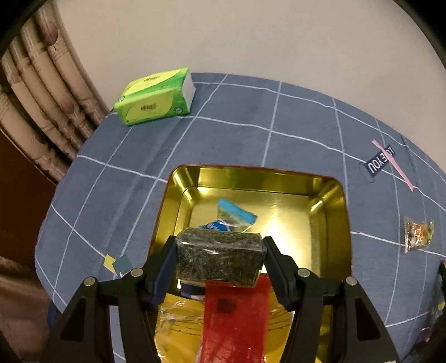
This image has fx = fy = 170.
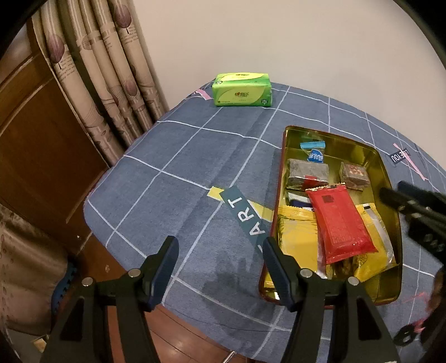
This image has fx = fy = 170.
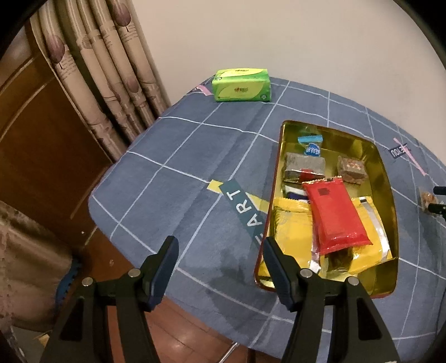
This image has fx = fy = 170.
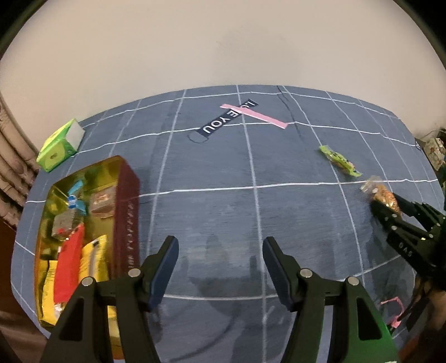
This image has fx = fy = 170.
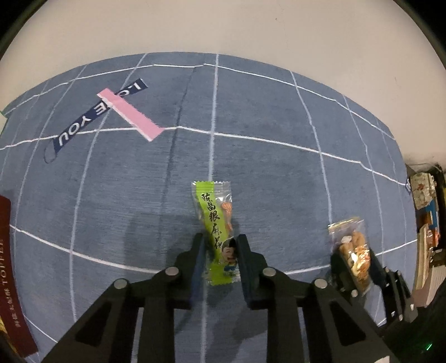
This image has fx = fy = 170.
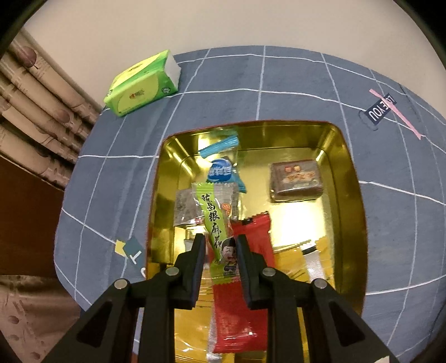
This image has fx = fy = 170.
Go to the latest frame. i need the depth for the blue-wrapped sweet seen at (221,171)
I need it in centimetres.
16.2 cm
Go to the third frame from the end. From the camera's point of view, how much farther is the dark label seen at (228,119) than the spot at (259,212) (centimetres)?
9.3 cm
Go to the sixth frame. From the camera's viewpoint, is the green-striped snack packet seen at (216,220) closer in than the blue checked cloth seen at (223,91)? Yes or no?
yes
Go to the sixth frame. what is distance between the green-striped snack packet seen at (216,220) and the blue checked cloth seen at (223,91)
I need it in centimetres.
20.3 cm
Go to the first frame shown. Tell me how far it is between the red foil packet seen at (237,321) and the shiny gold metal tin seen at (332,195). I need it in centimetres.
15.3 cm
